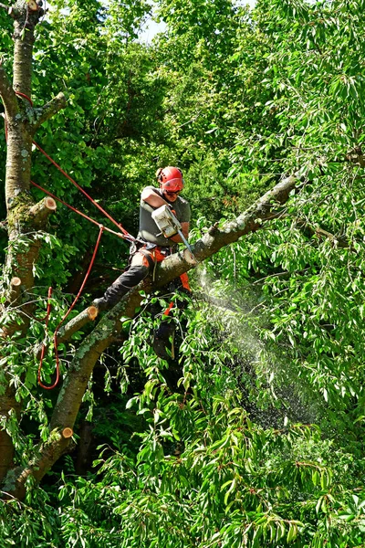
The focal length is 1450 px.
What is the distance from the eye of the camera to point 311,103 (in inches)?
398

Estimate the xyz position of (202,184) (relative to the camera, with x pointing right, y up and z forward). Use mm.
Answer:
(274, 1241, 20172)

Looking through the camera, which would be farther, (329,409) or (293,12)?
(329,409)

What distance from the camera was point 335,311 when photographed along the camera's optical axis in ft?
32.4

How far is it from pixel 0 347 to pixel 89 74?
7.98 metres

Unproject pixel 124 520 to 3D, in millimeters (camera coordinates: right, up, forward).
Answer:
(-361, -1532, 9008)

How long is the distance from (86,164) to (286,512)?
7304mm

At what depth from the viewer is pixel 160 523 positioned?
8375 mm

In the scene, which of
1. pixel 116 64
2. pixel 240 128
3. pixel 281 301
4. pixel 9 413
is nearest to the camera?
pixel 9 413

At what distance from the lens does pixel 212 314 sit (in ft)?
36.7

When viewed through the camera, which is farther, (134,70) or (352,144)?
(134,70)

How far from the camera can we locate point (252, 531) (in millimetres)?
7199

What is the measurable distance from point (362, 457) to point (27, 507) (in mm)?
5722

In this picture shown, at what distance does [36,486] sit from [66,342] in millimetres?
1563

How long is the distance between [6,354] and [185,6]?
2042 centimetres

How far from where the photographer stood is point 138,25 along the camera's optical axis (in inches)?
944

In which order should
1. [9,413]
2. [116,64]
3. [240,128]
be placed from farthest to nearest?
[240,128] → [116,64] → [9,413]

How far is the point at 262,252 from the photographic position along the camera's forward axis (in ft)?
37.0

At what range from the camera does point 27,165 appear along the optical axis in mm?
10398

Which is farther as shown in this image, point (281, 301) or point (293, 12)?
point (281, 301)

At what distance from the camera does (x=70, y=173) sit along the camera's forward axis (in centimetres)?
1562

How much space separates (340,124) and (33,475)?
3227 mm

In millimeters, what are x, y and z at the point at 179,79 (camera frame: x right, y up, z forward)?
(-58, 3522, 26266)
